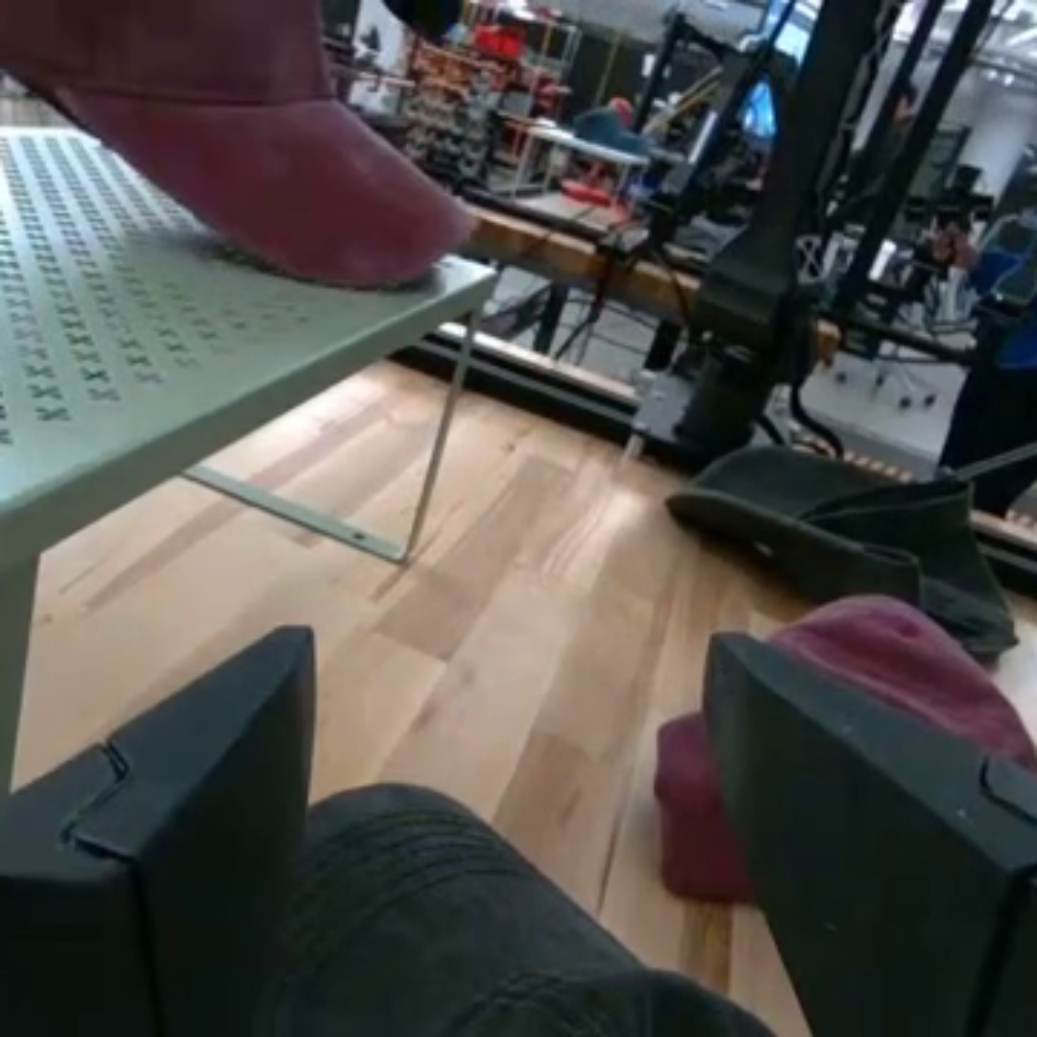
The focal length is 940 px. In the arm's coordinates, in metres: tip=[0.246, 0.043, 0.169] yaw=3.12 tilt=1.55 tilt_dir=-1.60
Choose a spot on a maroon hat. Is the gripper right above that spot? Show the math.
Maroon hat: pixel (188, 76)
Where the gripper would land: below the image
Gap right in the image ≈ -0.108 m
Gap up in the image ≈ 0.240 m
Image right, in the arm's axes = (cos(yaw), sin(yaw)) = (cos(3.12), sin(3.12)) = (-1.000, 0.022)
Image up, in the arm's axes = (-sin(yaw), cos(yaw)) = (-0.022, -1.000)
Move = gap right × image right + gap up × image up = -0.108 × (-1.000, 0.022) + 0.240 × (-0.022, -1.000) = (0.103, -0.242) m
Goal = tip + move = (0.246, 0.043) + (0.103, -0.242) = (0.349, -0.199) m
Distance to move = √(0.103² + (-0.242)²) = 0.263 m
Lined up (within 0.02 m)? 0.263 ≥ 0.02, so no
